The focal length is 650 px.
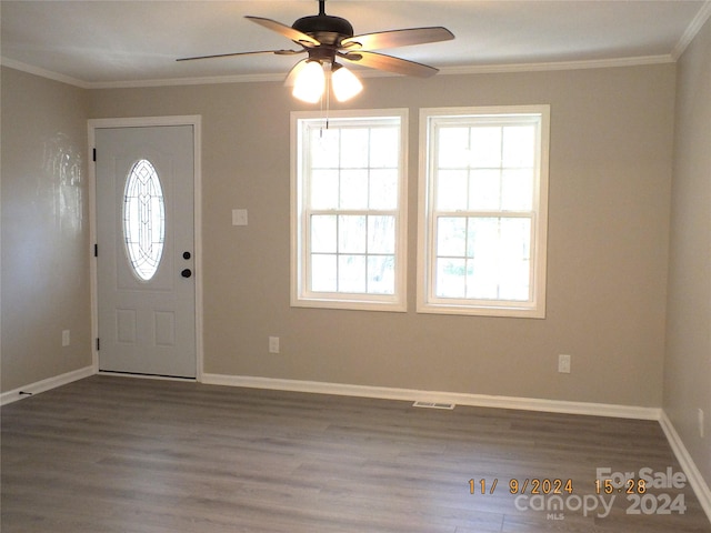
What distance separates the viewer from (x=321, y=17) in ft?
9.07

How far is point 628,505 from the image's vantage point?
3041mm

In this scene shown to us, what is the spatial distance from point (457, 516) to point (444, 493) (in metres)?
0.24

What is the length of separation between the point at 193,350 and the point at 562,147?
3187 millimetres

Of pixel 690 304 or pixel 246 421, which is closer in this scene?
pixel 690 304

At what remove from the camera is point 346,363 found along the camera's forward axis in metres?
4.92

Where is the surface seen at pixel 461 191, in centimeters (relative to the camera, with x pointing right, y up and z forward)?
(77, 54, 474)

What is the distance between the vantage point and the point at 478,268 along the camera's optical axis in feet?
15.6

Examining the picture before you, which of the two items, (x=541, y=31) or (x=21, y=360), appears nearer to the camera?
(x=541, y=31)

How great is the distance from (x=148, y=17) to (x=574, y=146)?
9.15 feet

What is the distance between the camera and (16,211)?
462 centimetres

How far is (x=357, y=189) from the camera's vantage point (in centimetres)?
494

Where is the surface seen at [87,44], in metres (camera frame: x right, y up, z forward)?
(-1.67, 1.38, 4.05)

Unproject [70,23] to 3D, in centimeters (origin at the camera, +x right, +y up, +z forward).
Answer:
(-158, 135, 362)

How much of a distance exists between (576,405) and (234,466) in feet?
7.84

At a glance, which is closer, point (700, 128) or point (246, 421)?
point (700, 128)

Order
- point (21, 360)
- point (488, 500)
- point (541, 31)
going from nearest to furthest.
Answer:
point (488, 500)
point (541, 31)
point (21, 360)

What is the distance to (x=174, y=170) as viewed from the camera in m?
5.17

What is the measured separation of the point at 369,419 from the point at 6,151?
3103 mm

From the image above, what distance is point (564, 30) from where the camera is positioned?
3.66m

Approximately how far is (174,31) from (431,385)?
115 inches

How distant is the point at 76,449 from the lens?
3736 millimetres

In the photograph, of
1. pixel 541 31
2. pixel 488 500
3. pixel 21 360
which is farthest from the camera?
pixel 21 360
